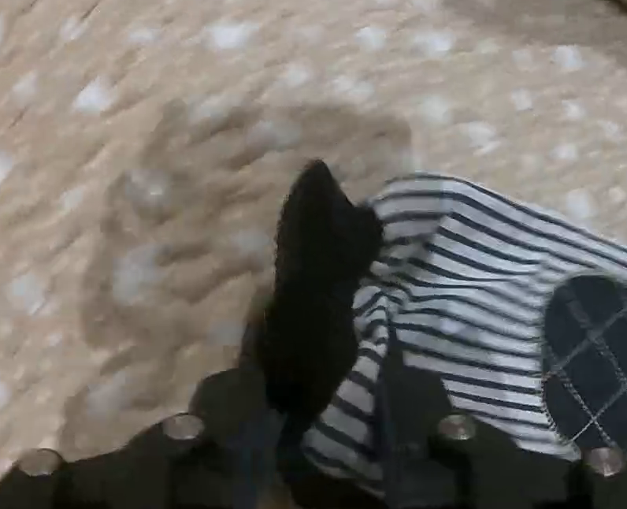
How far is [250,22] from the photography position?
0.550 ft

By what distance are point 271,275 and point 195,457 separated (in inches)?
2.87

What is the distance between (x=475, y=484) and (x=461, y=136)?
14.7cm

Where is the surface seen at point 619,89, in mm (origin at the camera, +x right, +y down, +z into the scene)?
(186, -96, 239)

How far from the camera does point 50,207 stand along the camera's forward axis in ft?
0.41

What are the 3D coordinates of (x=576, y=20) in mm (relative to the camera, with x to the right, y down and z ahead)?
(165, -142, 245)

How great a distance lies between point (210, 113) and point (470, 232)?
9.5 cm

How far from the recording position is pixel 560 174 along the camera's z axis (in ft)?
0.65

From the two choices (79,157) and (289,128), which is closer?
(79,157)

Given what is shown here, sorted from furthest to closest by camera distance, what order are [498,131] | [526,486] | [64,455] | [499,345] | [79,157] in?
[498,131] → [499,345] → [79,157] → [64,455] → [526,486]

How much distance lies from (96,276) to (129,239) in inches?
0.58

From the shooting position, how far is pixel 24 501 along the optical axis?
0.06 metres

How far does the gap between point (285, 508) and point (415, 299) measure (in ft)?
0.25

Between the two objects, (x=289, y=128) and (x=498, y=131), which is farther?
(x=498, y=131)

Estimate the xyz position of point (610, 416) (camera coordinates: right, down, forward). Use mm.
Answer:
(118, 68, 161)

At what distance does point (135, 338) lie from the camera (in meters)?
0.13

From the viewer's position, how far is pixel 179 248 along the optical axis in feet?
0.45

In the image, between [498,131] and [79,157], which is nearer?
[79,157]

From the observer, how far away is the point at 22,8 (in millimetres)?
132

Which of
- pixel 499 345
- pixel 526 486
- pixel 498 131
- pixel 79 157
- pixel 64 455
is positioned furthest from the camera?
pixel 498 131

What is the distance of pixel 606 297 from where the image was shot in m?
0.18

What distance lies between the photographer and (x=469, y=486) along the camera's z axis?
0.228 feet

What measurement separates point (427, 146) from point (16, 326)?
152mm
